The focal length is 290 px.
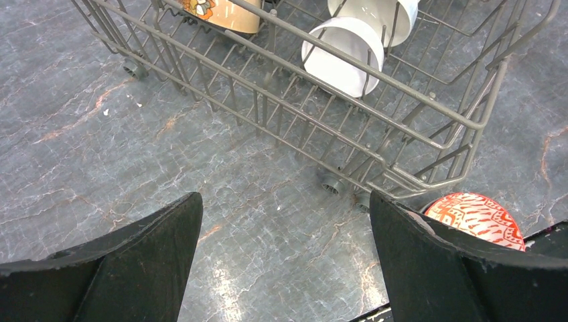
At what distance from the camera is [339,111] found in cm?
44.1

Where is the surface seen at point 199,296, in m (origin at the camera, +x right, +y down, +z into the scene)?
(-0.109, 0.163, 0.351)

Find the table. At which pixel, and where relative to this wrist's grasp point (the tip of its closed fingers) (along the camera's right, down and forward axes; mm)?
(134, 134), offset (-219, -58, 262)

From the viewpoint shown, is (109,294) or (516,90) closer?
(109,294)

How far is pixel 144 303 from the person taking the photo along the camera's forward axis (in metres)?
0.089

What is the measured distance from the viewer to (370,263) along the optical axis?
0.374m

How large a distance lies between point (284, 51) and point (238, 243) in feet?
1.007

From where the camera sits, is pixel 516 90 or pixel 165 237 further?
pixel 516 90

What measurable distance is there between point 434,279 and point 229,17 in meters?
0.367

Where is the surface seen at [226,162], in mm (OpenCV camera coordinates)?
(-87, 0, 406)

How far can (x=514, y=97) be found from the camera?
0.470m

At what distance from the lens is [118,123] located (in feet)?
1.364

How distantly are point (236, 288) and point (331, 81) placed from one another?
302mm

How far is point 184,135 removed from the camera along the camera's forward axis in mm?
415

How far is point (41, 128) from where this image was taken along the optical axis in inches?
16.01

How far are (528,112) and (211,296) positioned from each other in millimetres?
550

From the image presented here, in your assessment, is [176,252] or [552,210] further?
[552,210]

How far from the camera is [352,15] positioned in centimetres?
39.7
